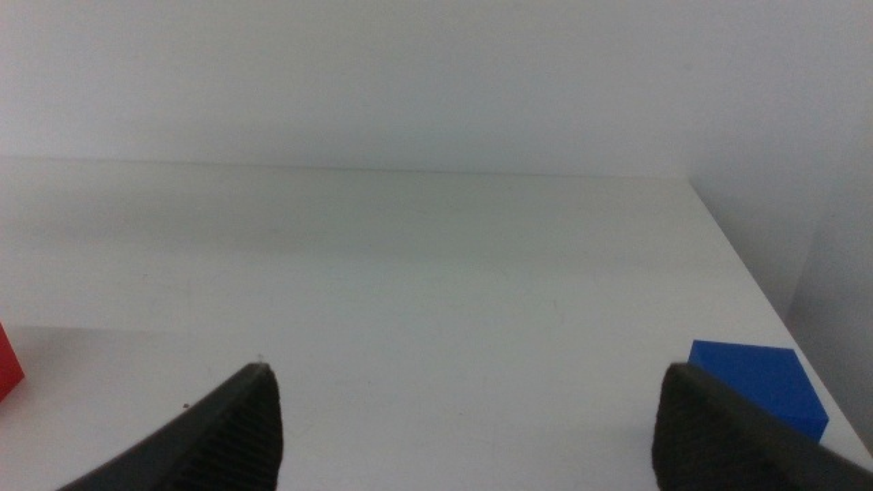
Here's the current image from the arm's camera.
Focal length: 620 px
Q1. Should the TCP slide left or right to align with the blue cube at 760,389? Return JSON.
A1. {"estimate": "right"}

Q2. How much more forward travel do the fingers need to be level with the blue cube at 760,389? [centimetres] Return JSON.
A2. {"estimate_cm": 14.1}

